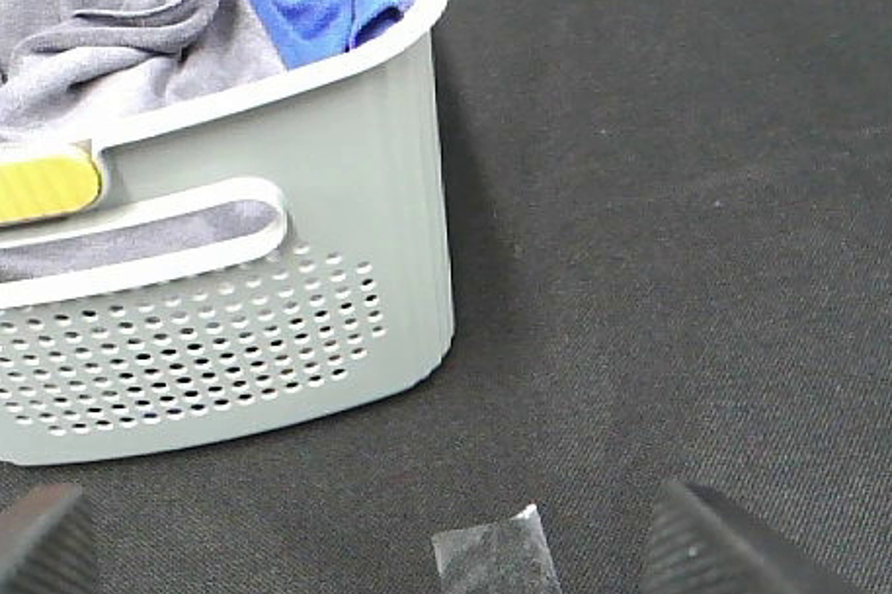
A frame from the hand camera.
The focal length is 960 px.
Need to align with the spot near (71, 40): what's my horizontal and vertical correction? Measure in m.
left 0.143 m, up 0.022 m
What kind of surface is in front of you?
It is a dark, woven-looking fabric surface.
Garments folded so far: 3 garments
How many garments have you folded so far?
I have folded 3 garments so far.
How far ahead along the tool axis is the grey perforated plastic basket near (198, 362) from the TCP? Measure in m.
0.251 m
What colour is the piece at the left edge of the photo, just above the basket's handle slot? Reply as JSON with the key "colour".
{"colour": "yellow"}
would 0.22 m of forward travel leave the gripper short of the spot near (71, 40)
Yes or no?
yes
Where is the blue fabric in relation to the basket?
Inside the basket
